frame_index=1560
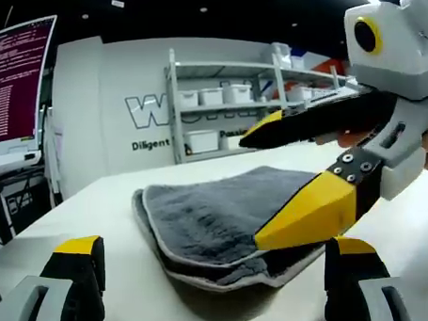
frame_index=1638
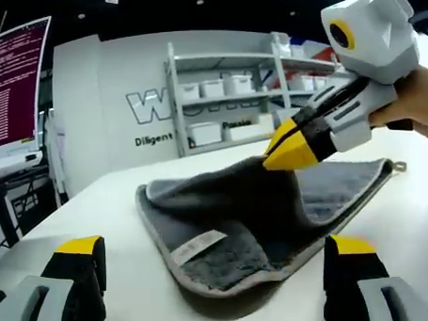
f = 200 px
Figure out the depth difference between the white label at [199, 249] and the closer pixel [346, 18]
0.08 m
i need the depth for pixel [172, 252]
0.18 m
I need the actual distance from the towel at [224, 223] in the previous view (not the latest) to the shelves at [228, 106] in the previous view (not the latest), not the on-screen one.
2.32 m
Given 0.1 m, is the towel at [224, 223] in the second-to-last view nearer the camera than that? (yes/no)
No
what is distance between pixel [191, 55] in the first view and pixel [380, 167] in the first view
3.25 m
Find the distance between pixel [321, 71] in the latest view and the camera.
3.46 m
